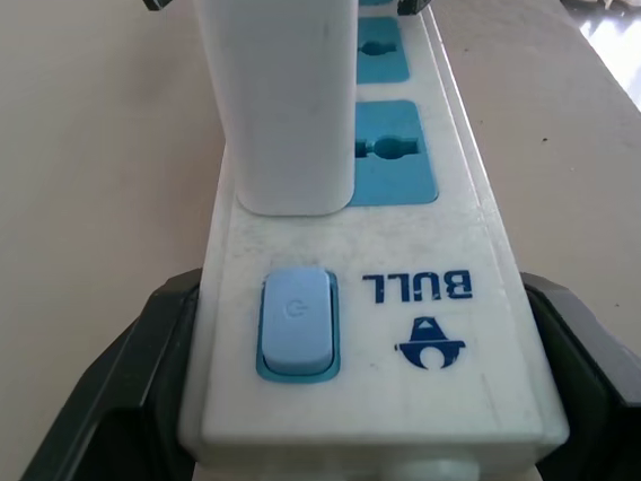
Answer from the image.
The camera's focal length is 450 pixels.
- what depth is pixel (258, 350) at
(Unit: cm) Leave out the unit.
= 7.1
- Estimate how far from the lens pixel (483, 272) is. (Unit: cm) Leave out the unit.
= 7.7
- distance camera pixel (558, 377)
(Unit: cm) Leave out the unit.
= 7.0
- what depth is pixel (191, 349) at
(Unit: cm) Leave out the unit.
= 7.2
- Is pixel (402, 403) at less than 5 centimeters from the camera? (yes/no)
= No.
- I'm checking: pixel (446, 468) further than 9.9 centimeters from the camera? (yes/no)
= No.
